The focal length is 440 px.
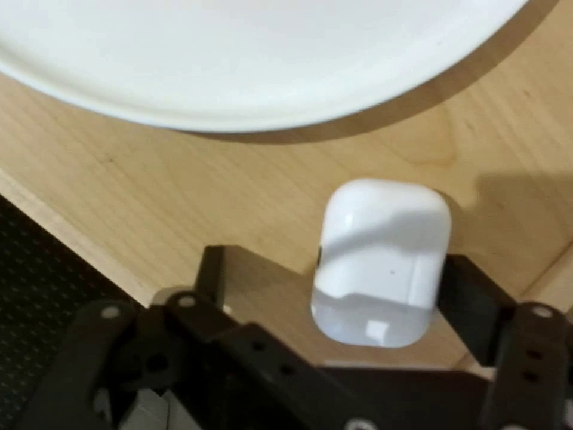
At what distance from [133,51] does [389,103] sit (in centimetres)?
9.1

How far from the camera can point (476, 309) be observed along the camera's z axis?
141 mm

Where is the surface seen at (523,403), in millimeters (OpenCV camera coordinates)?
(41, 32, 78)

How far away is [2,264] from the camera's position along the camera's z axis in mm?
853

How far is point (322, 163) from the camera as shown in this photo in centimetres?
16.4

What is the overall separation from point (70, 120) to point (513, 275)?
18.0 cm

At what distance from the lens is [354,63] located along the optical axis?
0.493 ft

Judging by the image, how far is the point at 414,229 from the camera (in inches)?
5.93

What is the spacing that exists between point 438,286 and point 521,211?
54 millimetres

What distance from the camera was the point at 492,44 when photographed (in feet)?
0.543

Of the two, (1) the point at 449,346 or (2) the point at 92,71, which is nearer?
(2) the point at 92,71

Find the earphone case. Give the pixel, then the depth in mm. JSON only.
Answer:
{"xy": [384, 263], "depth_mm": 151}

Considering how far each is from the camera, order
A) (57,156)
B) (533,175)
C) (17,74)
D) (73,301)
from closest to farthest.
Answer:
(17,74), (57,156), (533,175), (73,301)

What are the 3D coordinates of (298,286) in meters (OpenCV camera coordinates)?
(0.004, 0.028, 0.171)

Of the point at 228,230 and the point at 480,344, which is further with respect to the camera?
the point at 228,230

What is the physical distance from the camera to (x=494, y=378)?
0.086 metres

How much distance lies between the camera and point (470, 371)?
0.610 feet

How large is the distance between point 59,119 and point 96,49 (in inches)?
1.11
